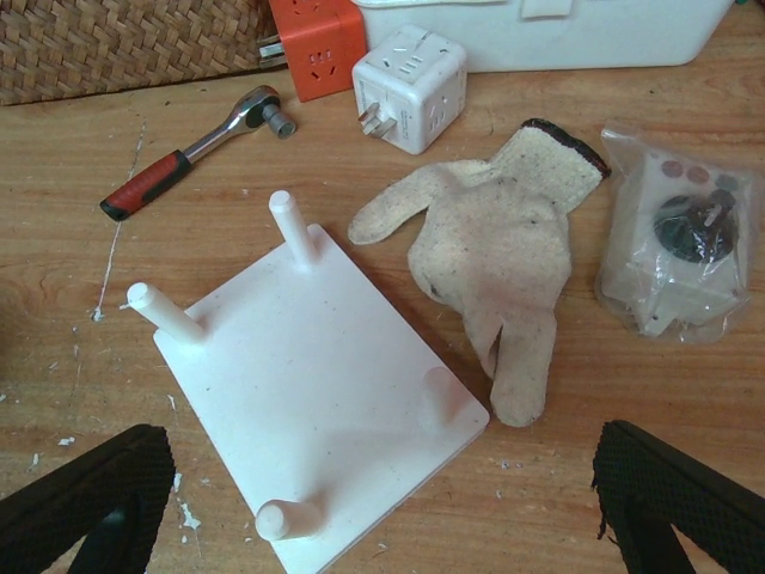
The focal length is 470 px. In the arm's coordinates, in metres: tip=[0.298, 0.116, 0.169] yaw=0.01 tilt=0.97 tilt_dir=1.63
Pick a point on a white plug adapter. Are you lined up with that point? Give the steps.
White plug adapter: pixel (409, 72)
Going straight down, the gripper lands at: (409, 498)
Error right in the image ≈ 0.009 m
Error up in the image ≈ 0.240 m
Image right, in the arm's axes = (cos(yaw), sin(yaw)) = (cos(0.01), sin(0.01)) = (1.000, 0.010)
Image up, in the arm's axes = (-sin(yaw), cos(yaw)) = (-0.010, 1.000)
Move = error right × image right + error up × image up = 0.009 × (1.000, 0.010) + 0.240 × (-0.010, 1.000) = (0.007, 0.240) m
Target = tip + move = (0.298, 0.116) + (0.007, 0.240) = (0.305, 0.356) m
Length of the move = √(0.007² + 0.240²) = 0.240 m
Lined up (within 0.02 m)? 0.240 ≥ 0.02, so no
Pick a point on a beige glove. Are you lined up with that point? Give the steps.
Beige glove: pixel (502, 251)
Going straight down, the gripper lands at: (409, 498)
Error right in the image ≈ 0.057 m
Error up in the image ≈ 0.126 m
Image right, in the arm's axes = (cos(yaw), sin(yaw)) = (cos(0.01), sin(0.01)) = (1.000, 0.010)
Image up, in the arm's axes = (-sin(yaw), cos(yaw)) = (-0.010, 1.000)
Move = error right × image right + error up × image up = 0.057 × (1.000, 0.010) + 0.126 × (-0.010, 1.000) = (0.056, 0.127) m
Target = tip + move = (0.298, 0.116) + (0.056, 0.127) = (0.354, 0.243) m
Length of the move = √(0.056² + 0.127²) = 0.139 m
Lined up (within 0.02 m)? 0.139 ≥ 0.02, so no
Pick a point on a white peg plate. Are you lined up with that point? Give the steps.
White peg plate: pixel (323, 383)
Going straight down, the gripper lands at: (409, 498)
Error right in the image ≈ -0.043 m
Error up in the image ≈ 0.056 m
Image right, in the arm's axes = (cos(yaw), sin(yaw)) = (cos(0.01), sin(0.01)) = (1.000, 0.010)
Image up, in the arm's axes = (-sin(yaw), cos(yaw)) = (-0.010, 1.000)
Move = error right × image right + error up × image up = -0.043 × (1.000, 0.010) + 0.056 × (-0.010, 1.000) = (-0.044, 0.056) m
Target = tip + move = (0.298, 0.116) + (-0.044, 0.056) = (0.254, 0.172) m
Length of the move = √((-0.044)² + 0.056²) = 0.071 m
Lined up (within 0.02 m)? 0.071 ≥ 0.02, so no
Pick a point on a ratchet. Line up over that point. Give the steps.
Ratchet: pixel (179, 162)
Going straight down, the gripper lands at: (409, 498)
Error right in the image ≈ -0.156 m
Error up in the image ≈ 0.218 m
Image right, in the arm's axes = (cos(yaw), sin(yaw)) = (cos(0.01), sin(0.01)) = (1.000, 0.010)
Image up, in the arm's axes = (-sin(yaw), cos(yaw)) = (-0.010, 1.000)
Move = error right × image right + error up × image up = -0.156 × (1.000, 0.010) + 0.218 × (-0.010, 1.000) = (-0.158, 0.216) m
Target = tip + move = (0.298, 0.116) + (-0.158, 0.216) = (0.140, 0.332) m
Length of the move = √((-0.158)² + 0.216²) = 0.268 m
Lined up to begin with (within 0.02 m)? 0.268 ≥ 0.02, so no
